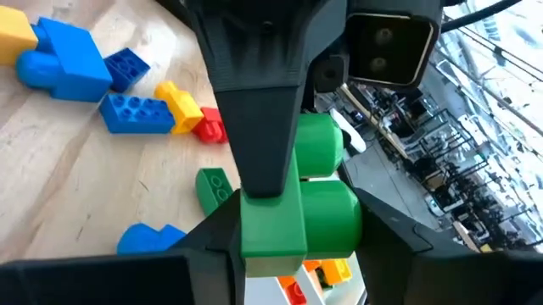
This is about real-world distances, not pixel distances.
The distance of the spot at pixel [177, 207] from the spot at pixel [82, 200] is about 0.079 m.
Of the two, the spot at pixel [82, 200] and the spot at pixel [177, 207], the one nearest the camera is the spot at pixel [82, 200].
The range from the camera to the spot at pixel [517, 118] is 3.915 m.
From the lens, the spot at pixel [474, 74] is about 4.217 m away.
